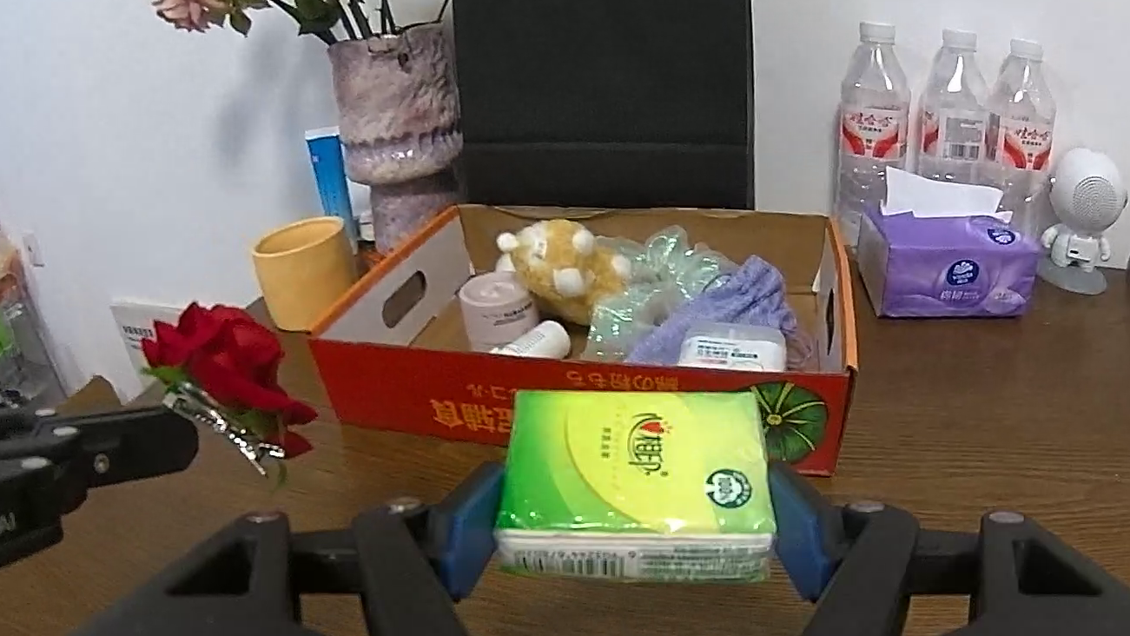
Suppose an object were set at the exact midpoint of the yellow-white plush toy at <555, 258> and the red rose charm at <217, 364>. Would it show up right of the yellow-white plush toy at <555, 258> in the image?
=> No
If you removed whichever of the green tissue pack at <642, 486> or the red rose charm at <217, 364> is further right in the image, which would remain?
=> The red rose charm
